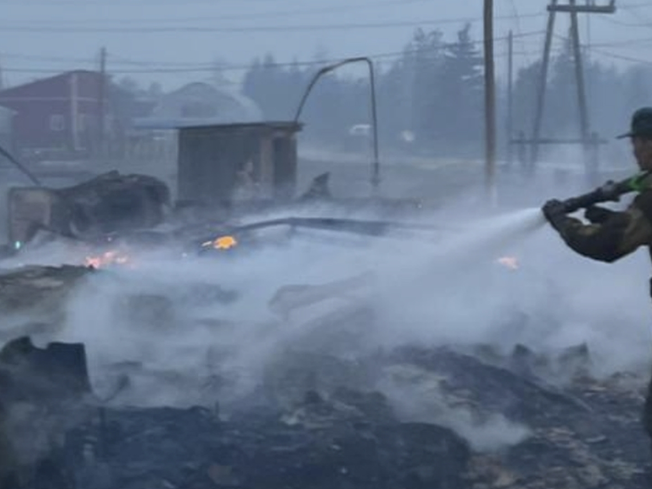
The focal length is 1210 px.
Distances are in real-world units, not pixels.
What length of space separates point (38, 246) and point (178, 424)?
8.60 metres

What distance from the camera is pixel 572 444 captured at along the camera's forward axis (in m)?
6.68

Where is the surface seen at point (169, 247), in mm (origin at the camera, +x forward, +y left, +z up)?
(11378, 1413, -26)

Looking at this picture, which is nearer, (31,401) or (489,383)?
(31,401)

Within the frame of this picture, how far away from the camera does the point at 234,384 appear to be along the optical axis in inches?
286

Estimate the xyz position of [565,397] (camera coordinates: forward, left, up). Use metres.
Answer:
(7.59, -1.53, -0.98)

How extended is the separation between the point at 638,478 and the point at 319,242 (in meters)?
4.88

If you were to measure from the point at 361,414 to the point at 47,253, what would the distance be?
758cm

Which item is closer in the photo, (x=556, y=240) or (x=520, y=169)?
(x=556, y=240)

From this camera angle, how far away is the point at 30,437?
4.94 metres

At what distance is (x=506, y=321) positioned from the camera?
9476mm

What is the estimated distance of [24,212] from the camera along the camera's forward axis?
1637 cm

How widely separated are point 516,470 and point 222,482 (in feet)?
5.43

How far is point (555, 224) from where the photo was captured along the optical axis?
17.4ft

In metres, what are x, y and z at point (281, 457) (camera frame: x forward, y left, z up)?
(5.59, 0.19, -0.97)

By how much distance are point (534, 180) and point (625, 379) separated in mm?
20215

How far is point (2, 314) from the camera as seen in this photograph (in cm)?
889

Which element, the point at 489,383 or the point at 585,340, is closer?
the point at 489,383

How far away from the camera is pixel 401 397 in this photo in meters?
7.30

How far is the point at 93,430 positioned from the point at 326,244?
509 cm

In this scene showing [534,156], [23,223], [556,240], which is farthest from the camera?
[534,156]

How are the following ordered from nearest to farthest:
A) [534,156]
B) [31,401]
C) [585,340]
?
[31,401] < [585,340] < [534,156]

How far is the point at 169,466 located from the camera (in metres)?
5.33
